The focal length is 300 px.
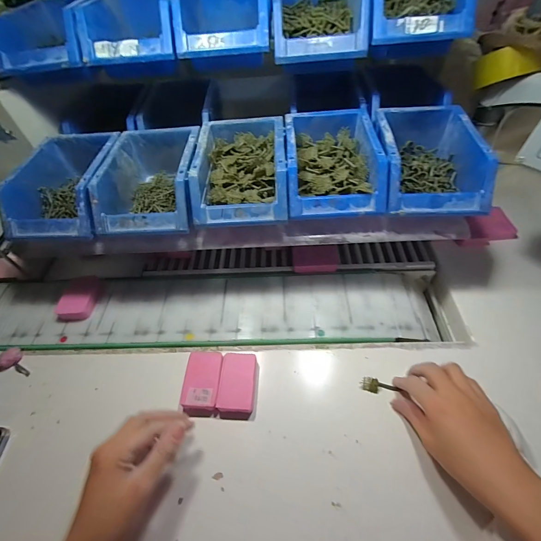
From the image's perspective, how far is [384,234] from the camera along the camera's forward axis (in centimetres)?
39.8

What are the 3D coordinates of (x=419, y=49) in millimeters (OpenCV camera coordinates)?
(274, -407, 543)

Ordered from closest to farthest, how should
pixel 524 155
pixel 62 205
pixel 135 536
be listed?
pixel 135 536 → pixel 524 155 → pixel 62 205

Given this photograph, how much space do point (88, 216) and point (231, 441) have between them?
0.331 meters

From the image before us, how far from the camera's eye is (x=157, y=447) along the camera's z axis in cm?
28.7

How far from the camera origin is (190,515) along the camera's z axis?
31.1 cm

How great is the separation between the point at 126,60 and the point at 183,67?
19.4 cm

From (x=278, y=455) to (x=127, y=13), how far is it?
663mm

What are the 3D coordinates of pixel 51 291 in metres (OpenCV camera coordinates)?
(-0.374, 0.036, 0.506)

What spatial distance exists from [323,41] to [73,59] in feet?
1.093

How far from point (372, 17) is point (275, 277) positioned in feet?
1.222

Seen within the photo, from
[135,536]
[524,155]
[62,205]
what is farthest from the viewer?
[62,205]

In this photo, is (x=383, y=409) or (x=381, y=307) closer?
(x=383, y=409)

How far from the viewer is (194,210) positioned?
0.380m

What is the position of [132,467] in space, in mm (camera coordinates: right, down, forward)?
(-127, 182, 274)

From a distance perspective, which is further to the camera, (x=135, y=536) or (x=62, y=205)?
(x=62, y=205)

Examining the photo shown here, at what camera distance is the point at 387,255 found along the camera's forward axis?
506 mm

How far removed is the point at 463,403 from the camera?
29.1cm

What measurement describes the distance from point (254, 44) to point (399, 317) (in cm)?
41.9

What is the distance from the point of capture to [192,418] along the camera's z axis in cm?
36.0

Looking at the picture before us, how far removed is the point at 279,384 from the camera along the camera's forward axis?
1.274 feet

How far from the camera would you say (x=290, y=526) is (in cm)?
30.3
